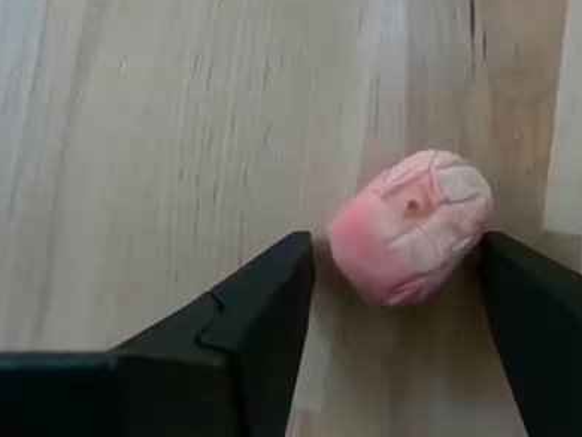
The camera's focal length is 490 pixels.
<question>How far off is the small pink fruit from whoever took this picture?
[1] 97 millimetres [2] 211 millimetres [3] 1003 millimetres [4] 460 millimetres</question>
<answer>[1]</answer>
<question>How wide is the small pink fruit from the gripper's point of view?
[1] 75 millimetres [2] 35 millimetres</question>
<answer>[2]</answer>
